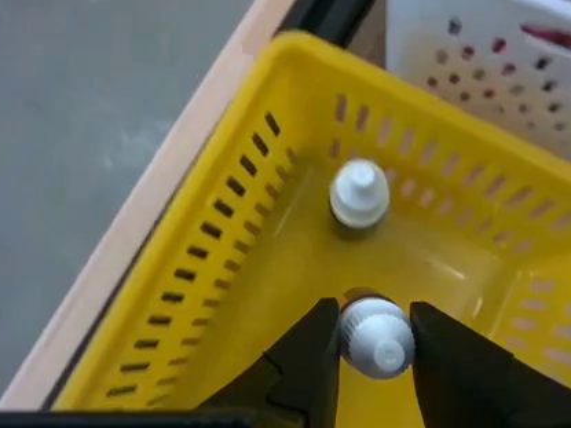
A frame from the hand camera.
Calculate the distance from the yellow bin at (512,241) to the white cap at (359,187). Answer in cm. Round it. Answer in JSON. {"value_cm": 6}
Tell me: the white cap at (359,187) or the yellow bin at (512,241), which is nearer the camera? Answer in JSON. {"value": "white cap"}
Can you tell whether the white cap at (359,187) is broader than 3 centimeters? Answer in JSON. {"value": false}
